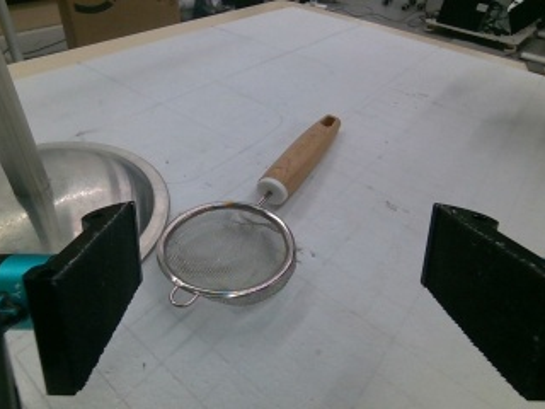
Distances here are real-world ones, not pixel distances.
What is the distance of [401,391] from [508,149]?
260 mm

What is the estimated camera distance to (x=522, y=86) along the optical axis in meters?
0.45

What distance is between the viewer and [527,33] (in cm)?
294.3

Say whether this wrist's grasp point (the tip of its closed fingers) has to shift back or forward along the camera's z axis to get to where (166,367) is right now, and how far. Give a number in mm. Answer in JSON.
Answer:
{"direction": "forward", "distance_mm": 38}

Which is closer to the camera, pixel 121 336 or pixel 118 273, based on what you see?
pixel 118 273

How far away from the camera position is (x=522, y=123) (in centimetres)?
37.4

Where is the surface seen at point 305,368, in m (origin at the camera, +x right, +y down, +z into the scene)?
(0.014, 0.071, 0.160)

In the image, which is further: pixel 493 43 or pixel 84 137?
pixel 493 43

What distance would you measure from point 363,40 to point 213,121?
0.32 m

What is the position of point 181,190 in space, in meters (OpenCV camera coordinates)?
(-0.060, -0.009, 0.238)

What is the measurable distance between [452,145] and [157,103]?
10.15 inches

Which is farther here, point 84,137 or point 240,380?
point 84,137

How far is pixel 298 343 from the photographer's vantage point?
6.63 inches

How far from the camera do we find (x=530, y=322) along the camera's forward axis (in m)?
0.07

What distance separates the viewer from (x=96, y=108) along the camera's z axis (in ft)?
1.00

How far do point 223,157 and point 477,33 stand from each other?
3.17m

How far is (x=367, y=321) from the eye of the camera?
0.18 meters

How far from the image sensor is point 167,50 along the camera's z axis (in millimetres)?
422

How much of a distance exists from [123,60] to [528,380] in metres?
0.42

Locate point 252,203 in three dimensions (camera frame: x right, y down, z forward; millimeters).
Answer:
(-12, 0, 216)

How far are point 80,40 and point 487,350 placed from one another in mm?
1984

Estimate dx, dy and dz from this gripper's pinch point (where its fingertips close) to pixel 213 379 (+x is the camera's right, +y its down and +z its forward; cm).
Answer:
(-2.6, 6.5, 3.7)

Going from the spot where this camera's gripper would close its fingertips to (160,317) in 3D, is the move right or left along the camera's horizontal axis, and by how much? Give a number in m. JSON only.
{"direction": "left", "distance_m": 0.053}

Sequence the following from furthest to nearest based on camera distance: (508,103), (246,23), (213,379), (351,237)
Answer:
(246,23) > (508,103) > (351,237) > (213,379)

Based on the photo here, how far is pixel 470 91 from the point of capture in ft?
1.39

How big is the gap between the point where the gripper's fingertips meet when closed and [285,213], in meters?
0.12

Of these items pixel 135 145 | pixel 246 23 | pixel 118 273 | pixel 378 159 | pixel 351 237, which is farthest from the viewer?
pixel 246 23
